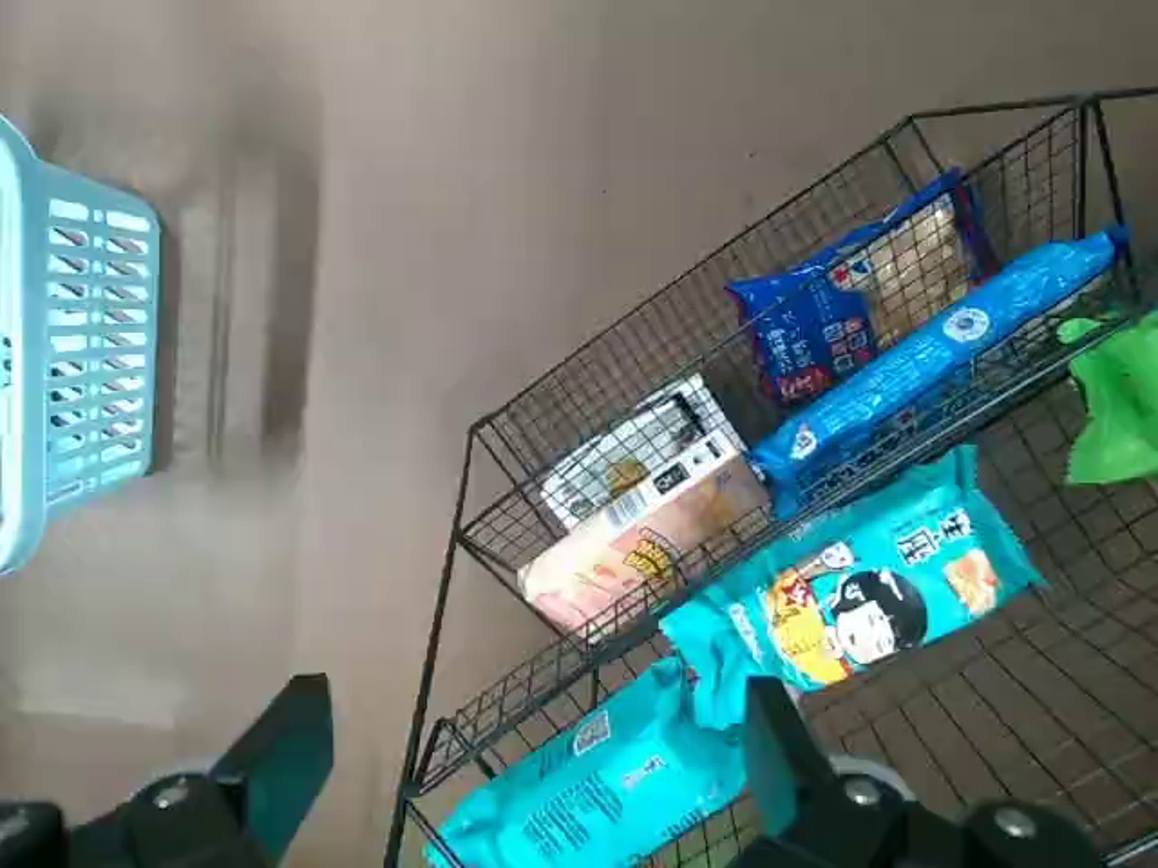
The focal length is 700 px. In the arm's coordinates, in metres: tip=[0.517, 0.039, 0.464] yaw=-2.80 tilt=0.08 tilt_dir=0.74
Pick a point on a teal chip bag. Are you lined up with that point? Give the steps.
Teal chip bag: at (894, 570)
Going straight down, the gripper lands at: (612, 429)
Offset right in the image: about 0.103 m
Offset up in the image: about 0.000 m
Image right, in the arm's axes = (cos(yaw), sin(yaw)) = (cos(-2.80), sin(-2.80)) = (-0.942, -0.335)
Image up, in the arm's axes = (-sin(yaw), cos(yaw)) = (0.335, -0.942)
Move = offset right * image right + offset up * image up = 0.103 * (-0.942, -0.335) + 0.000 * (0.335, -0.942) = (-0.097, -0.035) m
Target = tip + move = (0.517, 0.039) + (-0.097, -0.035) = (0.420, 0.004) m
Length of the move = sqrt((-0.097)^2 + (-0.035)^2) = 0.103 m
Lined up (within 0.02 m)? 0.103 >= 0.02, so no
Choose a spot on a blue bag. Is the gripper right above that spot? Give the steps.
Blue bag: at (1052, 272)
Going straight down, the gripper lands at: (612, 429)
Offset right in the image: about 0.241 m
Offset up in the image: about 0.107 m
Image right, in the arm's axes = (cos(yaw), sin(yaw)) = (cos(-2.80), sin(-2.80)) = (-0.942, -0.335)
Image up, in the arm's axes = (-sin(yaw), cos(yaw)) = (0.335, -0.942)
Move = offset right * image right + offset up * image up = 0.241 * (-0.942, -0.335) + 0.107 * (0.335, -0.942) = (-0.191, -0.182) m
Target = tip + move = (0.517, 0.039) + (-0.191, -0.182) = (0.326, -0.143) m
Length of the move = sqrt((-0.191)^2 + (-0.182)^2) = 0.264 m
Lined up (within 0.02 m)? 0.264 >= 0.02, so no
